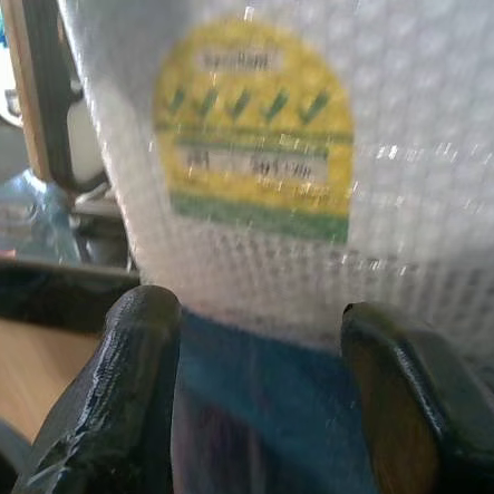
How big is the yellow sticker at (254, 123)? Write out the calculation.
True span ≈ 7.5 cm
Opposite edges: (245, 221), (265, 21)
Span in the image = √((265 - 245)² + (221 - 21)²) = 201 px
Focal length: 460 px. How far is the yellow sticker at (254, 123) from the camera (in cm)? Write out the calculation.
Depth = focal length · true span / span in the image = 460 · 7.5 / 201 = 17.2 cm
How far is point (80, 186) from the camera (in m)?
0.369
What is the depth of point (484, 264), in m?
0.163
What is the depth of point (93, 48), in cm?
17.1
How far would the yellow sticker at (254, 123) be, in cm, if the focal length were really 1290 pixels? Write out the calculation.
Depth = focal length · true span / span in the image = 1290 · 7.5 / 201 = 48.1 cm
